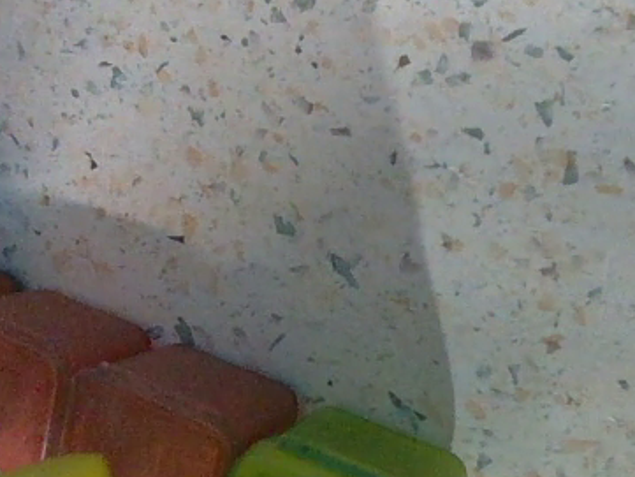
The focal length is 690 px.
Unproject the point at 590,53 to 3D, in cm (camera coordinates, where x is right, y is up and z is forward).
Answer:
(3.7, 2.5, 8.9)

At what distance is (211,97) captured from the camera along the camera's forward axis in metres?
0.115

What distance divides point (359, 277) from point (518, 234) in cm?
2.5

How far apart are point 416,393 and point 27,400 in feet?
0.186

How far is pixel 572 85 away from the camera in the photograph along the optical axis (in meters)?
0.091

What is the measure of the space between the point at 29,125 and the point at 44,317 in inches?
1.46

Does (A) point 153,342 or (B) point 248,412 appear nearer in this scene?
(B) point 248,412

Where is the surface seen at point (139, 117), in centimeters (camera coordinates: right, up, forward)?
(-3.0, 2.1, 12.1)

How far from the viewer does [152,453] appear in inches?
3.83

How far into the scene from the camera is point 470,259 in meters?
0.099

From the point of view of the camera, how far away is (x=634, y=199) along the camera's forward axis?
8.9 centimetres

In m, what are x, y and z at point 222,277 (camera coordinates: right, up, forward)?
(-0.015, -0.006, 0.117)

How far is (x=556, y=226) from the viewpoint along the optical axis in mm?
93

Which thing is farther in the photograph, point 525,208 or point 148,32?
point 148,32

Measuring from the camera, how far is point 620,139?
0.089m

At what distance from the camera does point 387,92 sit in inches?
4.02

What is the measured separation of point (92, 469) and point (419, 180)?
0.191 ft

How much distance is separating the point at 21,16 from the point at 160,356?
0.067 m

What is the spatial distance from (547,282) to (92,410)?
0.067 m

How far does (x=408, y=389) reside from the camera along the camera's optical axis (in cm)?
10.5
